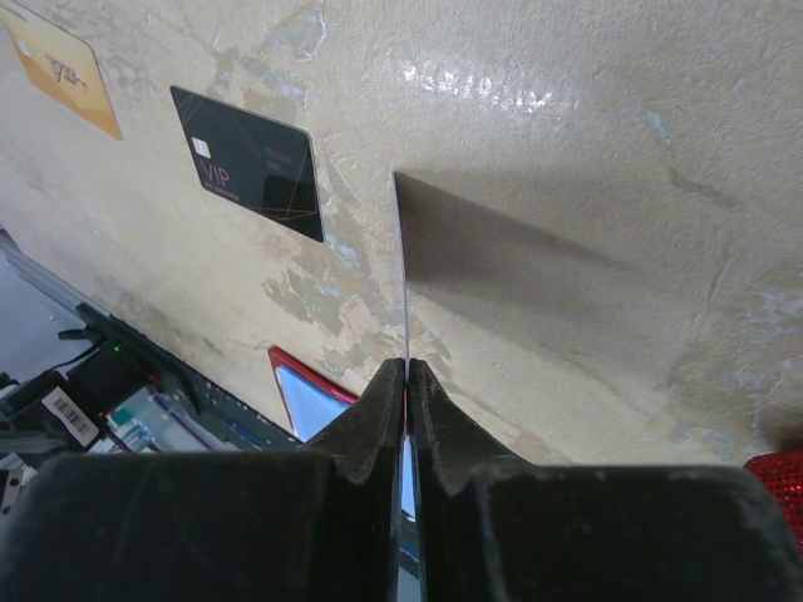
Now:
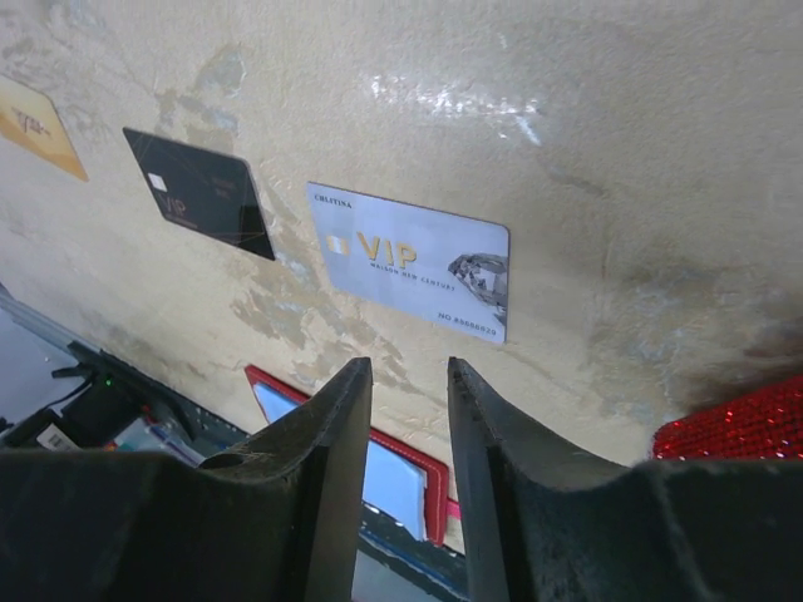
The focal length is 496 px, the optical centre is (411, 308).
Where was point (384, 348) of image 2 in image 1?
[431, 344]
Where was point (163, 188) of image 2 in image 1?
[207, 155]
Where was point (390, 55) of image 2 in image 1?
[507, 29]
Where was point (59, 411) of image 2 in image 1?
[65, 374]
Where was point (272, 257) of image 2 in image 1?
[320, 239]
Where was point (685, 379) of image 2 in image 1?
[781, 412]
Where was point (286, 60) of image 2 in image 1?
[377, 25]
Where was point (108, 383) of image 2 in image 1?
[116, 349]
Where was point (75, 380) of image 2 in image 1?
[81, 343]
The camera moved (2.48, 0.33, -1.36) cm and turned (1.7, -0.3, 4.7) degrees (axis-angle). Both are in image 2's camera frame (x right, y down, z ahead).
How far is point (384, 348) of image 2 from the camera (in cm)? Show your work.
Match in image 1: (431, 344)
Lens distortion: small
Without the rotation = (431, 344) rotated by (-1.7, 0.3, -4.7) degrees = (437, 357)
Disparity in x = 437 - 384 = 53 px
Pixels from centre = 437 - 411 = 26 px
Depth = (focal length × move right - pixels from centre × move ahead) / disparity = (496 × 2.48 - 26 × (-1.36)) / 53 = (1230.08 - (-35.36)) / 53 = 1265.44 / 53 = 23.9 cm
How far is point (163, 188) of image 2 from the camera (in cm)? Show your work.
Match in image 1: (207, 155)
Lens distortion: small
Without the rotation = (207, 155) rotated by (-1.7, 0.3, -4.7) degrees = (201, 188)
Disparity in x = 201 - 163 = 38 px
Pixels from centre = 201 - 411 = -210 px
Depth = (focal length × move right - pixels from centre × move ahead) / disparity = (496 × 2.48 - (-210) × (-1.36)) / 38 = (1230.08 - 285.6) / 38 = 944.48 / 38 = 24.9 cm
